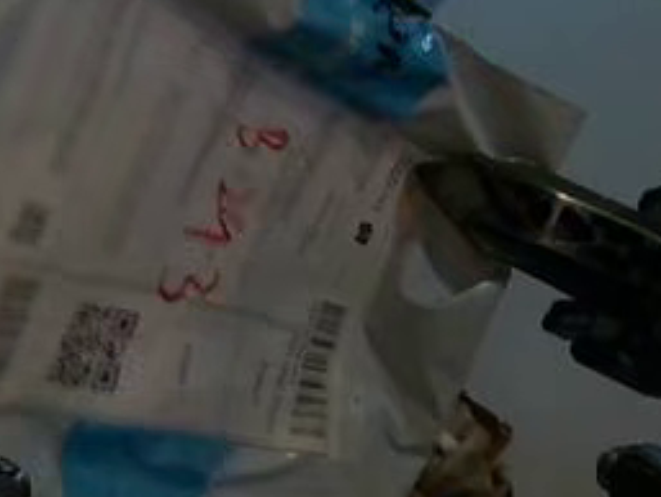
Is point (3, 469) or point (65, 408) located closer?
point (3, 469)

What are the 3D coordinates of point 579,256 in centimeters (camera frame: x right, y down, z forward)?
(6.9, 0.3, 30.1)

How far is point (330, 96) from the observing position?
0.279 metres

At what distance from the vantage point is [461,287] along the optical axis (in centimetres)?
31.4

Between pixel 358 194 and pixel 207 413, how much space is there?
73 millimetres

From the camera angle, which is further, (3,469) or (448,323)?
(448,323)

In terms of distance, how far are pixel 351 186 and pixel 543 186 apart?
0.176ft

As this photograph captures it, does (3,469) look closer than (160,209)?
Yes

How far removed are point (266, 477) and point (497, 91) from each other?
0.125 metres

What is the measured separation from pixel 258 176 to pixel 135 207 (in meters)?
0.036

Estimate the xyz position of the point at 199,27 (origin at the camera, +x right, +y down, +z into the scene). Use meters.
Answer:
(-0.032, -0.052, 0.253)

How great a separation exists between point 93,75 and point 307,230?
0.077 metres

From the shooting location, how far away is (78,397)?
10.15 inches

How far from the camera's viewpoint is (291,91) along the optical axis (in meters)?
0.274

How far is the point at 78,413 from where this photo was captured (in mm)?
259

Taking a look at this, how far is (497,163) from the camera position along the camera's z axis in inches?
11.84

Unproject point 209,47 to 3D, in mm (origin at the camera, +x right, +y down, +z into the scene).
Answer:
(-30, -48, 256)

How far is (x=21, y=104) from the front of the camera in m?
0.229

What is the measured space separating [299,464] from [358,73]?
0.112m

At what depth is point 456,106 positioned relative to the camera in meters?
0.290

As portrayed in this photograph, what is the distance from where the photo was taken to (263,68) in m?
0.267
